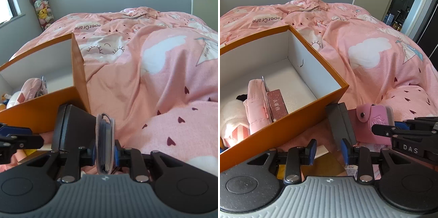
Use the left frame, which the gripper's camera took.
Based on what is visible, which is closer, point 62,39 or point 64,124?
point 64,124

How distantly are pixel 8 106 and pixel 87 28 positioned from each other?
2.044 feet

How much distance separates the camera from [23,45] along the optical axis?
67.7 cm

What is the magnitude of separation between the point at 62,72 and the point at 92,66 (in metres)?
0.10

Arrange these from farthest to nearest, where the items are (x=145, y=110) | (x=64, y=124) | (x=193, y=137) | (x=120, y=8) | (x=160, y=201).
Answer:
(x=120, y=8)
(x=145, y=110)
(x=64, y=124)
(x=193, y=137)
(x=160, y=201)

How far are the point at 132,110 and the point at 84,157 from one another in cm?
18.5

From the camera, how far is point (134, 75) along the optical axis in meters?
0.31

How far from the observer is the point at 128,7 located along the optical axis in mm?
1494

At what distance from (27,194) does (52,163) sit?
32 millimetres

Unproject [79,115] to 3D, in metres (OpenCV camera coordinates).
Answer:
(-0.043, 0.010, 0.182)

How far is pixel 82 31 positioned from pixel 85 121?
66.5cm

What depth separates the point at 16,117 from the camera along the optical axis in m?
0.20

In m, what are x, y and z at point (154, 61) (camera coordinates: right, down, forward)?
(0.101, -0.105, 0.253)

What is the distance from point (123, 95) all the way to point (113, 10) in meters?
2.03

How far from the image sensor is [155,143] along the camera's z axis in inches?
5.42

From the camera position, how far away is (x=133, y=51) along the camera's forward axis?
0.38m

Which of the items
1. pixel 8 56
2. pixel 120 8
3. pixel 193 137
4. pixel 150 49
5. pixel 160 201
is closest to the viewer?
pixel 160 201

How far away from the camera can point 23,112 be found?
19.5 centimetres

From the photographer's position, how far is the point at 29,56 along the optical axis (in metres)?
0.31

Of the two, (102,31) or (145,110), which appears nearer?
(145,110)

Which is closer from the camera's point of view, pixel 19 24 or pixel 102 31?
pixel 102 31

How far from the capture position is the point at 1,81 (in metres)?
0.31

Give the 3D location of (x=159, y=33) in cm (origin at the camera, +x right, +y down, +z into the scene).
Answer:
(18.0, -26.5, 36.1)
